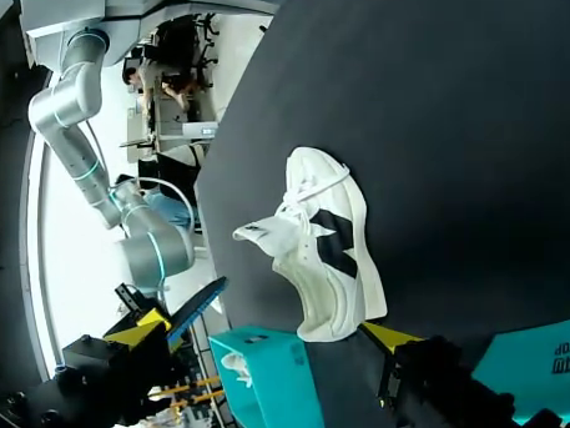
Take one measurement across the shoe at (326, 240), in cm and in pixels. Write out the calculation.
Actual size ≈ 14.5 cm
Edges: (278, 273), (365, 215)
Apparent size = √((365 - 278)² + (273 - 215)²) = 105 px
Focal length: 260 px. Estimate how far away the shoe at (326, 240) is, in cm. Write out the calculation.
Depth = focal length · actual size / apparent size = 260 · 14.5 / 105 = 35.9 cm
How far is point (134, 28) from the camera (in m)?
0.520
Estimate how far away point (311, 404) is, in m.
0.497
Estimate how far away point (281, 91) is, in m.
0.480
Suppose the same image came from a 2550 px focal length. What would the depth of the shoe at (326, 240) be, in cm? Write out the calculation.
Depth = focal length · actual size / apparent size = 2550 · 14.5 / 105 = 352.1 cm
